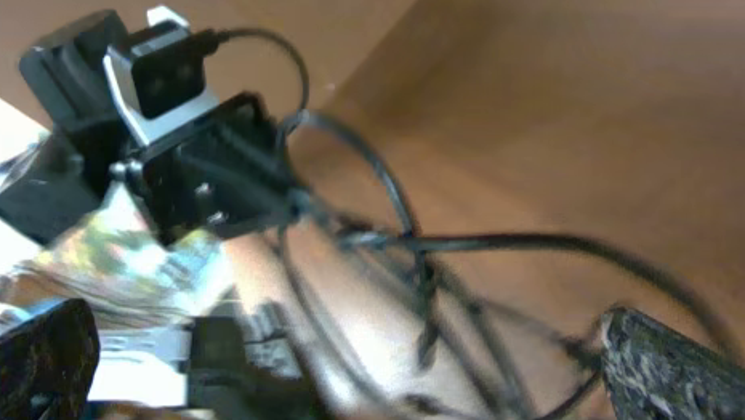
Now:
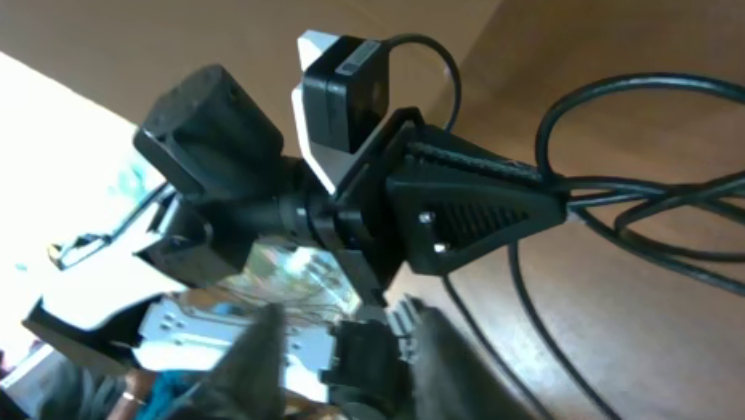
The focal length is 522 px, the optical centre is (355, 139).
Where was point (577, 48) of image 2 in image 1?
[450, 85]
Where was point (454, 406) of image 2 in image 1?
on the gripper
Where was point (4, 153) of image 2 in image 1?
out of view
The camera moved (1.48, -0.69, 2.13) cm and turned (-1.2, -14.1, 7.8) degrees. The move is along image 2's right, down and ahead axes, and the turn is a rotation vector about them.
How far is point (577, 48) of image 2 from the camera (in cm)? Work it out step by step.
Same point in image 1: (450, 85)
Lens distortion: small
Without the rotation = (450, 85) rotated by (1.2, 14.1, -7.8) degrees = (582, 47)
Parallax in x = 582 - 577 = 5 px, too small to triangulate
Depth by eye ≈ 74.5 cm
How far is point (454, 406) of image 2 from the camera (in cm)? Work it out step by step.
Same point in image 1: it moves with the camera, so can't triangulate
Depth by eye ≈ 6.1 cm
